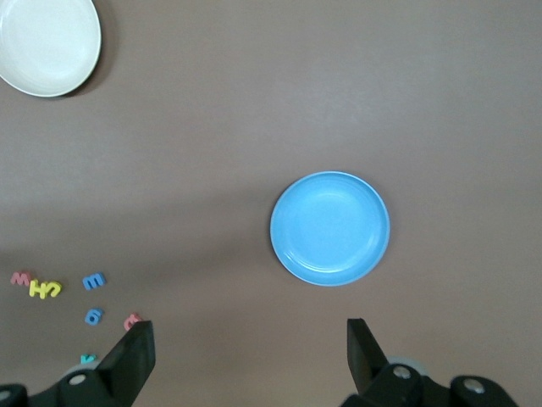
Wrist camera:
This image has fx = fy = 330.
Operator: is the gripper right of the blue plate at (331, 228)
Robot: no
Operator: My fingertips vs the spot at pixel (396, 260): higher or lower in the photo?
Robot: Lower.
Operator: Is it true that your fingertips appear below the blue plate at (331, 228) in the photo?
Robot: Yes.
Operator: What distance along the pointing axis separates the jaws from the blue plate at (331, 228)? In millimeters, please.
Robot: About 403 millimeters.
